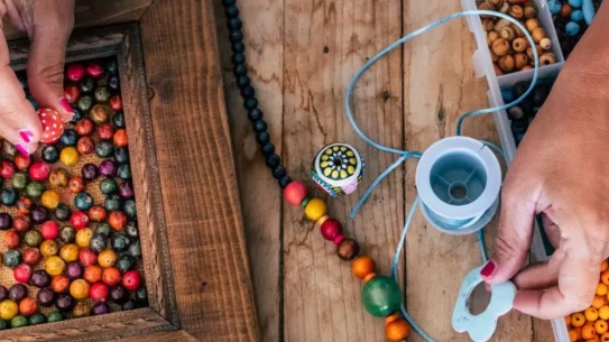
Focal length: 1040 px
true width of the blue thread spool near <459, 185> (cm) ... 5.2
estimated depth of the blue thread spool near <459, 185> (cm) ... 66.9
